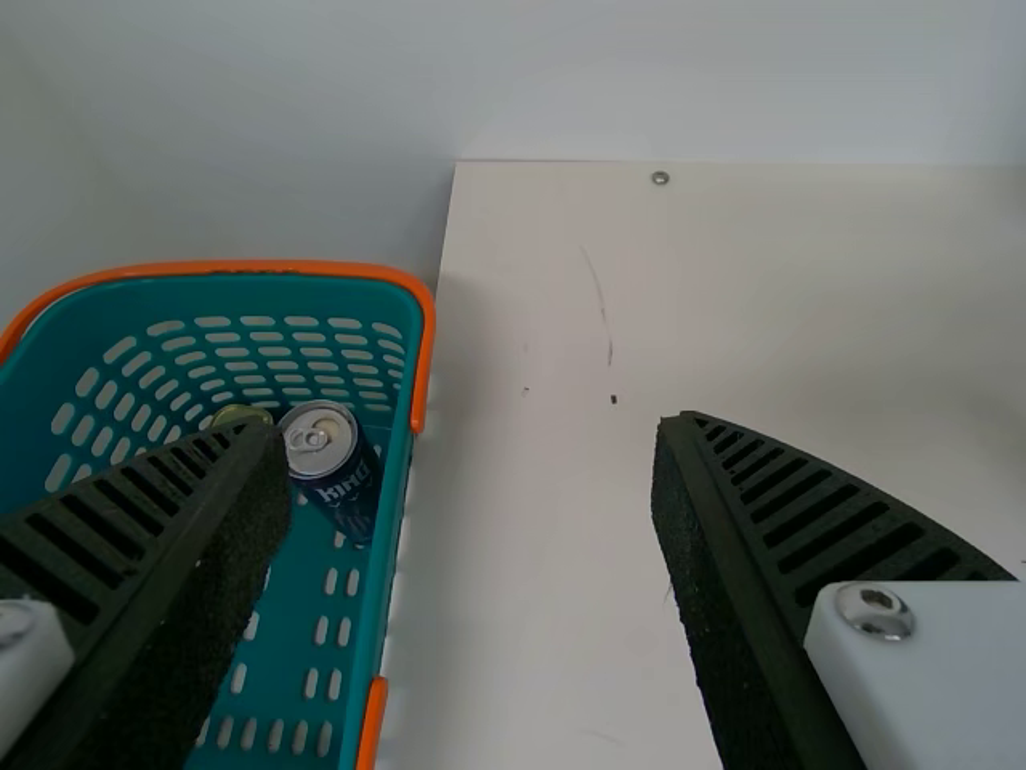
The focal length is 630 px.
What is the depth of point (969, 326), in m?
0.42
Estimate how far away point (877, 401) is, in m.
0.40
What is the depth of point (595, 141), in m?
0.50
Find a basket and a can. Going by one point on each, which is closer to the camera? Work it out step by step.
Basket: pixel (122, 361), depth ≈ 45.0 cm
Can: pixel (332, 461), depth ≈ 38.5 cm
Comparison: 38.5 < 45.0
Closer: can
